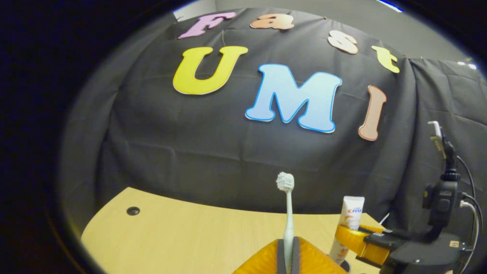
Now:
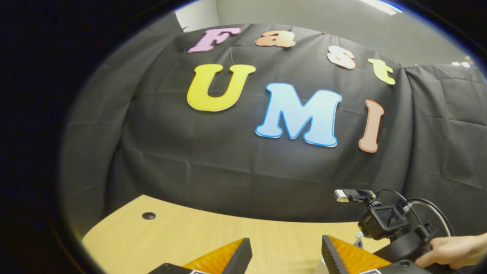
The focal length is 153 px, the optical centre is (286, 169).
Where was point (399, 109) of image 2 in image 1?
[402, 98]
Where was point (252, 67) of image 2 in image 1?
[244, 49]
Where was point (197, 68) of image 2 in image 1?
[185, 52]
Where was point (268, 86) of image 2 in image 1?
[261, 67]
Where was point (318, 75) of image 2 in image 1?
[317, 58]
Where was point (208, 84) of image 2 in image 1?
[196, 67]
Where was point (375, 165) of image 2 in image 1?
[374, 154]
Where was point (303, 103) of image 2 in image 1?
[299, 85]
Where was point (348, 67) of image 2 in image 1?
[350, 51]
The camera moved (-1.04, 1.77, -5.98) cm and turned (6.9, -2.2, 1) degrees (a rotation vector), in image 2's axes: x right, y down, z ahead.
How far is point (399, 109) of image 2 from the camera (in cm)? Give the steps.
Match in image 1: (402, 98)
Lens distortion: too large to triangulate
Estimated depth: about 79.0 cm
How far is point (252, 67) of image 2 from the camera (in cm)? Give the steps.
Match in image 1: (244, 49)
Lens distortion: too large to triangulate
Estimated depth: about 63.8 cm
